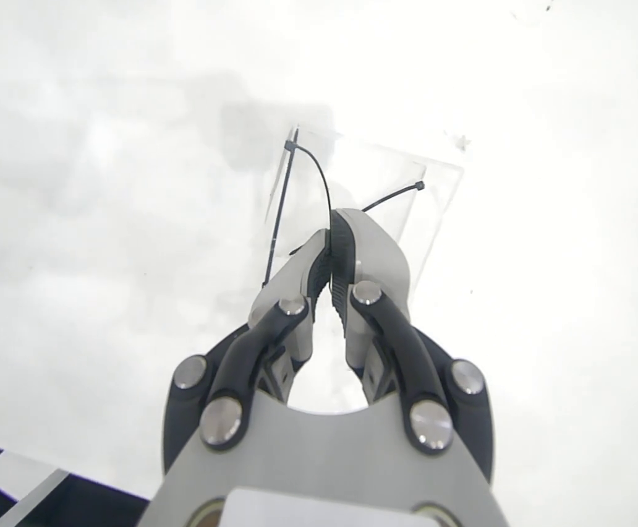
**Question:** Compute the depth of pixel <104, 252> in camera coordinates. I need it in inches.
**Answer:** It's 7.5in away.

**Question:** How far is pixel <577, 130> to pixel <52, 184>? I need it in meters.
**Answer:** Estimated: 0.328m.

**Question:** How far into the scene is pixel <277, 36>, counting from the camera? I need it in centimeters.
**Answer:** Depth: 13.8cm.

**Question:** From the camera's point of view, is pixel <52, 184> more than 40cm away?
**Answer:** No.

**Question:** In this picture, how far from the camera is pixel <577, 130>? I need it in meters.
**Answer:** Looks like 0.155m.

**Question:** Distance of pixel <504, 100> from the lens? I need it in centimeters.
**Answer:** 14.9cm, roughly.

